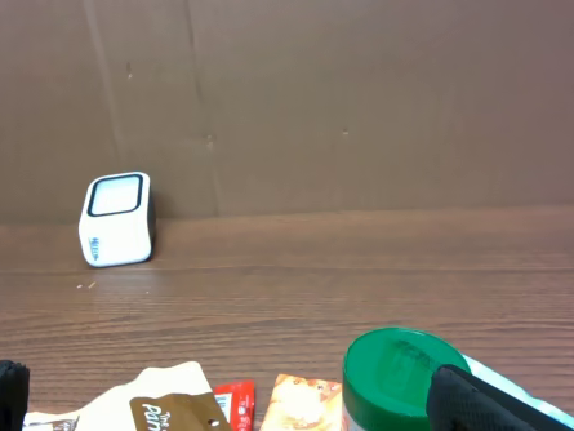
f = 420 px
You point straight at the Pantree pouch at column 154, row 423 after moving 5.2 centimeters left and 16.6 centimeters down.
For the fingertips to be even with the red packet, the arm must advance 16.7 centimeters.
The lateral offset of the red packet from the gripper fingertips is 0.3 centimeters right.
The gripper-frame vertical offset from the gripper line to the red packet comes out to 17.5 centimeters down.
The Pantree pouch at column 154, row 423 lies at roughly 28.4 centimeters from the camera.
